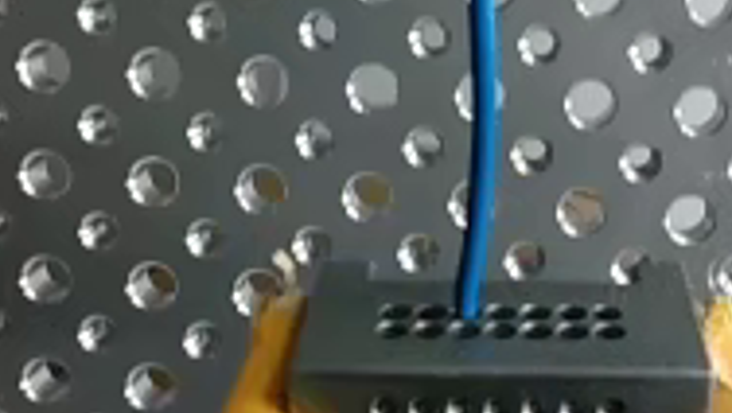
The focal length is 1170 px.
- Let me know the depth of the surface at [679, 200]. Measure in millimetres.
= 213
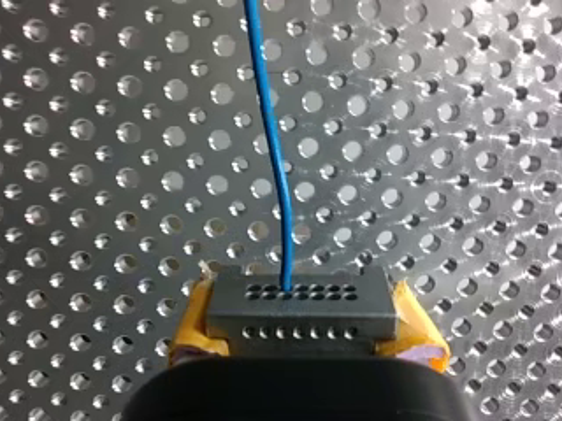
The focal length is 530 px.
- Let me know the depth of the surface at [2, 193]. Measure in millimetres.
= 241
